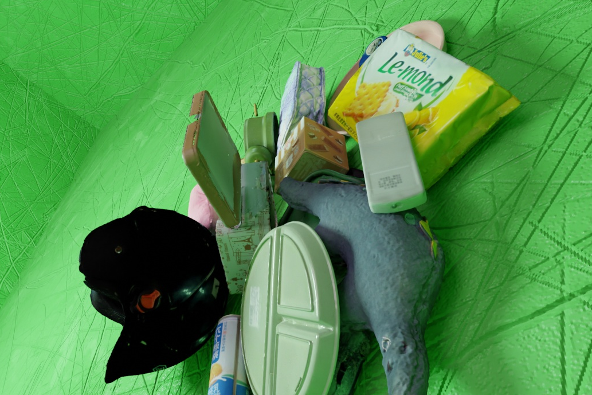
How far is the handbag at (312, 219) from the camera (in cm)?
72.1
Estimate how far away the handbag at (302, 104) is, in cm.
93.6
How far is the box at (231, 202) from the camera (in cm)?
75.4
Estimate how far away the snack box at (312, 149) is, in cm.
81.0
